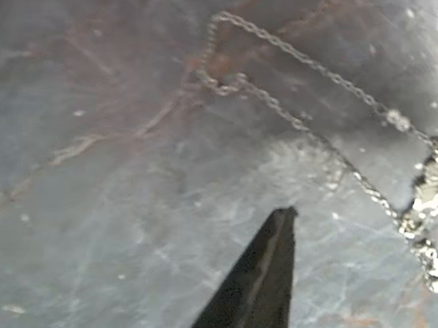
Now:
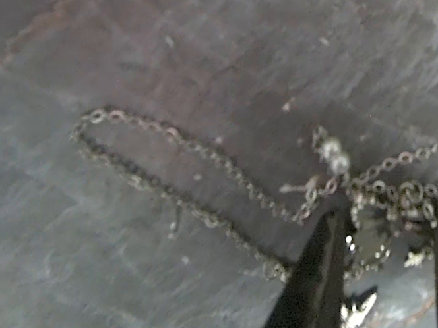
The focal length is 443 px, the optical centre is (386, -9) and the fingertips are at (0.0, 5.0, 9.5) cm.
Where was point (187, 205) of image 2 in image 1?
[349, 170]
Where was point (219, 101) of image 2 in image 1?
[393, 95]
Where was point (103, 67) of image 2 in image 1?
[323, 62]
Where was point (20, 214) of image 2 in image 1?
[230, 164]
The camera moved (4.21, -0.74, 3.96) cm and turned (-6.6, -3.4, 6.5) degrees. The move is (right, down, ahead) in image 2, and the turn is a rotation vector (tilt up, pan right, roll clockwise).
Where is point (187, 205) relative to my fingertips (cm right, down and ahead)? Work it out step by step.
In image 1: (349, 170)
Lens distortion: small
With the camera's turn undone = (349, 170) rotated by (6.6, 3.4, -6.5) degrees = (393, 114)
Parallax in x = 393 − 187 = 206 px
Pixels from centre = 393 − 386 = 7 px
Depth = (focal length × move right − pixels from centre × move ahead) / parallax = (443 × 4.21 − 7 × 3.96) / 206 = (1865.03 − 27.72) / 206 = 1837.31 / 206 = 8.9 cm
Right of the camera ≈ -4.0 cm
Down from the camera ≈ 4.1 cm
Offset = (right, down, depth) − fingertips = (-4.0, 4.1, 8.9) − (0.0, 5.0, 9.5) = (-4.0, -0.9, -0.6) cm
Would closing now pinch that exact spot? maybe
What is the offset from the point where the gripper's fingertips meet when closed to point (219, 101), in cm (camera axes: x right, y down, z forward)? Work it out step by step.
In image 1: (393, 95)
Lens distortion: small
With the camera's turn undone = (393, 95) rotated by (6.6, 3.4, -6.5) degrees = (428, 40)
Parallax in x = 428 − 219 = 209 px
Pixels from centre = 428 − 386 = 42 px
Depth = (focal length × move right − pixels from centre × move ahead) / parallax = (443 × 4.21 − 42 × 3.96) / 209 = (1865.03 − 166.32) / 209 = 1698.71 / 209 = 8.1 cm
Right of the camera = (x − centre x) × depth / focal length = (219 − 386) × 8.1 / 443 = -3.1 cm
Down from the camera = (y − centre y) × depth / focal length = (101 − (-9)) × 8.1 / 443 = 2.0 cm
Offset = (right, down, depth) − fingertips = (-3.1, 2.0, 8.1) − (0.0, 5.0, 9.5) = (-3.1, -3.0, -1.4) cm
Would closing now pinch that exact spot? no
